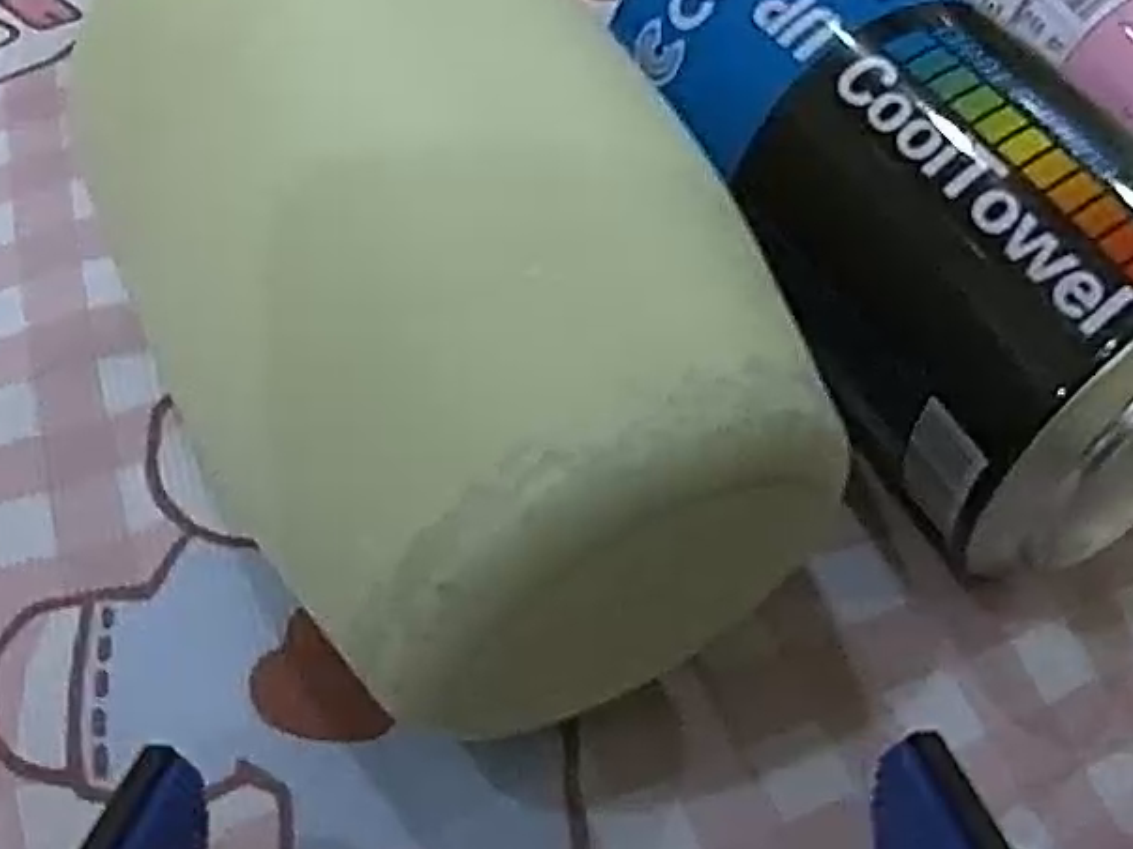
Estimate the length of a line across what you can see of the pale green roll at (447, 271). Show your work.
True size ~ 6.7 cm
Endpoints: (186, 424), (686, 133)
Apparent size = sqrt((686 - 186)**2 + (424 - 133)**2) = 579 px
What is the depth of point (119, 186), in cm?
13.8
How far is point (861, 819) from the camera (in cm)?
14.7
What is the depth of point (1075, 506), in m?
0.14
